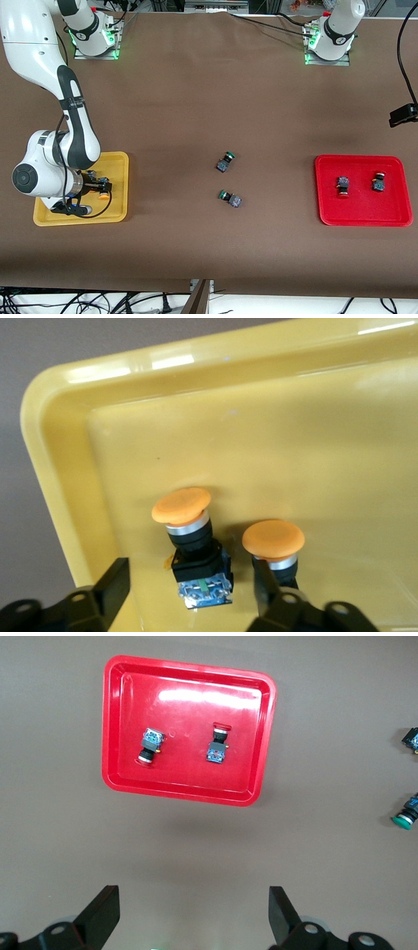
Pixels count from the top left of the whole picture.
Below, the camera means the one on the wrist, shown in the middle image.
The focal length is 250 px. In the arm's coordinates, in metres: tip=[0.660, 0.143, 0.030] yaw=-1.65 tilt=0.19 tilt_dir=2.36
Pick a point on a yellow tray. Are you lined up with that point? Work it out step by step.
Yellow tray: pixel (293, 416)
Spot straight below the gripper: (193, 568)
Offset right in the image ~ 0.062 m
Offset up in the image ~ 0.095 m
Image right, in the arm's axes = (cos(yaw), sin(yaw)) = (cos(-1.65), sin(-1.65)) = (-0.079, -0.997)
Image up, in the arm's axes = (-sin(yaw), cos(yaw)) = (0.997, -0.079)
Move = offset right * image right + offset up * image up = 0.062 * (-0.079, -0.997) + 0.095 * (0.997, -0.079) = (0.090, -0.069) m
Target = tip + move = (0.660, 0.143) + (0.090, -0.069) = (0.750, 0.074) m
Distance to move = sqrt(0.090**2 + (-0.069)**2) = 0.113 m
Lined up (within 0.02 m)? 0.113 >= 0.02, so no
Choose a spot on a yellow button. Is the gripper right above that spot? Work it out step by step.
Yellow button: pixel (196, 546)
Spot straight below the gripper: (193, 568)
Offset right in the image ~ 0.002 m
Offset up in the image ~ 0.016 m
Image right, in the arm's axes = (cos(yaw), sin(yaw)) = (cos(-1.65), sin(-1.65)) = (-0.079, -0.997)
Image up, in the arm's axes = (-sin(yaw), cos(yaw)) = (0.997, -0.079)
Move = offset right * image right + offset up * image up = 0.002 * (-0.079, -0.997) + 0.016 * (0.997, -0.079) = (0.016, -0.003) m
Target = tip + move = (0.660, 0.143) + (0.016, -0.003) = (0.676, 0.140) m
Distance to move = sqrt(0.016**2 + (-0.003)**2) = 0.016 m
Lined up (within 0.02 m)? 0.016 < 0.02, so yes
